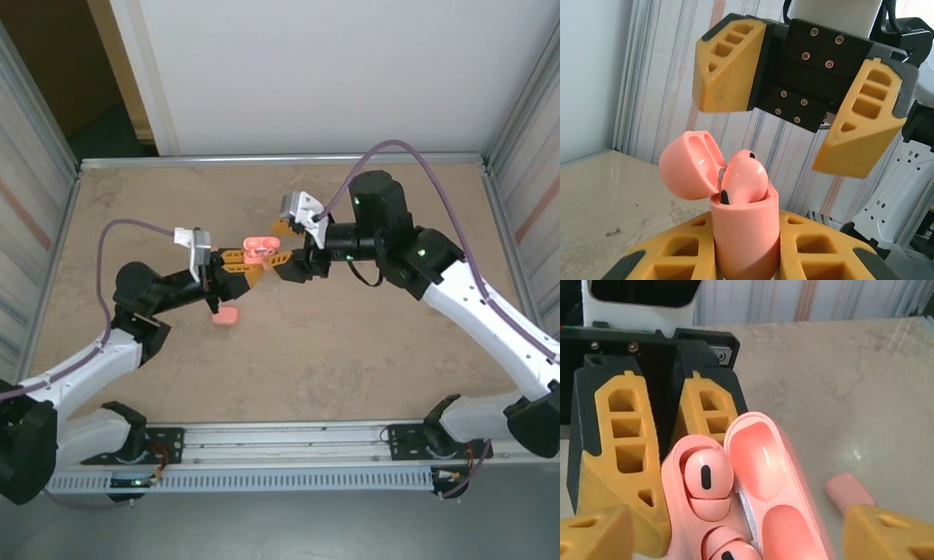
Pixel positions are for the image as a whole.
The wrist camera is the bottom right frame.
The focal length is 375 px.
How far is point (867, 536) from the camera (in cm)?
7.9
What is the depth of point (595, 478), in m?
0.119
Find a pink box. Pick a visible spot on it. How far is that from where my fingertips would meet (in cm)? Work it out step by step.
Where the fingertips would meet: pixel (739, 521), depth ≈ 9.4 cm
Pink box: pixel (850, 491), depth ≈ 46.5 cm
Forward = object depth - fingertip depth = 46.5 - 9.4 = 37.1 cm
Right of the fingertips ≈ 14.1 cm
Down from the fingertips ≈ 9.8 cm
Straight-line distance = √(forward² + right² + down²) = √(37.1² + 14.1² + 9.8²) = 40.9 cm
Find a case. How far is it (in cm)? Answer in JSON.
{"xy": [684, 541], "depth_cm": 11.0}
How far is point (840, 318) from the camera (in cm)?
84.1
